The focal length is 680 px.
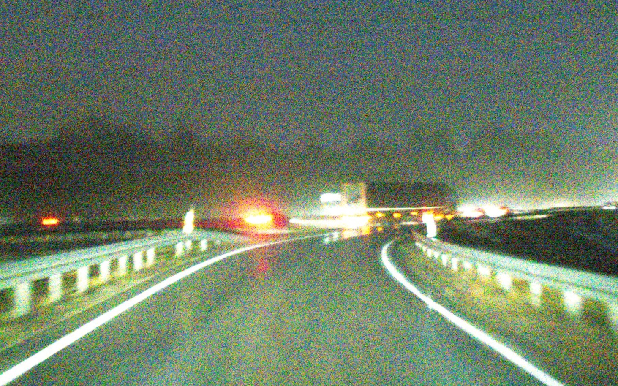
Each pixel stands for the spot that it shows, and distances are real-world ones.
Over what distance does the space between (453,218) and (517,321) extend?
1093cm

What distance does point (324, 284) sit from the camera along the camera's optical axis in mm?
13824

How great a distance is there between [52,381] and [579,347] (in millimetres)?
5228

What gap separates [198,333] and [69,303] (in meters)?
3.19

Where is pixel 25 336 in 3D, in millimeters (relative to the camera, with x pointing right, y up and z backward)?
(-3303, -1593, -7850)

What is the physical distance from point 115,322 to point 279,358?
324 cm

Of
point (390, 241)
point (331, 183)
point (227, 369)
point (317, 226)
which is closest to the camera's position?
point (227, 369)

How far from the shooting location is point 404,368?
21.8 ft

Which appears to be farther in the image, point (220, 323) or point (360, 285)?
point (360, 285)

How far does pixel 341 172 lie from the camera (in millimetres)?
63013

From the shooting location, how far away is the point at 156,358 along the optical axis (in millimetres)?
6751

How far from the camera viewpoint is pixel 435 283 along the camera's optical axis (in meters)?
14.4

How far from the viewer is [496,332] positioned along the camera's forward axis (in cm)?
859

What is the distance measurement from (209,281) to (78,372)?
7.72m

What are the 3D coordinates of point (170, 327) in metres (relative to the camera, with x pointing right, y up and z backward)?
(-1.74, -1.60, -8.49)

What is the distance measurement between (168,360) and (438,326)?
155 inches

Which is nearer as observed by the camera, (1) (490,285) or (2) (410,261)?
(1) (490,285)

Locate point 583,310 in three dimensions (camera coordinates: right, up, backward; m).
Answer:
(3.66, -1.49, -9.14)

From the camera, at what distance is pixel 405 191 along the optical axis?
222 ft

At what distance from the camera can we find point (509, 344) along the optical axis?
25.9 feet

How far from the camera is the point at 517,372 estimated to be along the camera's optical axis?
6668mm

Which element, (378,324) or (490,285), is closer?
(378,324)

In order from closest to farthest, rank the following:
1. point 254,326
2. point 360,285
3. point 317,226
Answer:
point 254,326 → point 360,285 → point 317,226
